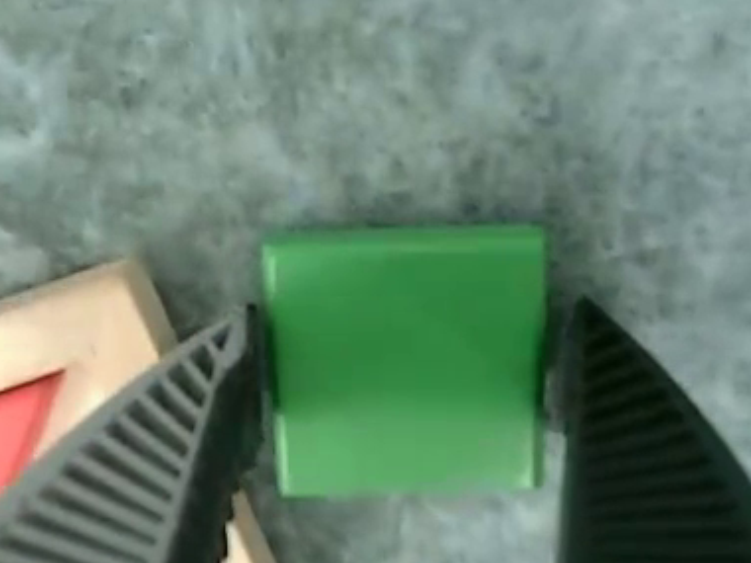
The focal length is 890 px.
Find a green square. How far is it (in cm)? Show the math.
Location: (406, 332)
Edges: (274, 364), (541, 356)
Size in the image = sqrt((541 - 274)^2 + (364 - 356)^2) = 267 px
Physical size ≈ 3.5 cm
Depth = focal length * physical size / size in the image = 890 * 3.5 / 267 = 11.7 cm
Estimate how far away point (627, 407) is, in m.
0.101
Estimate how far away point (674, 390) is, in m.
0.104
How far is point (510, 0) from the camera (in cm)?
10.9
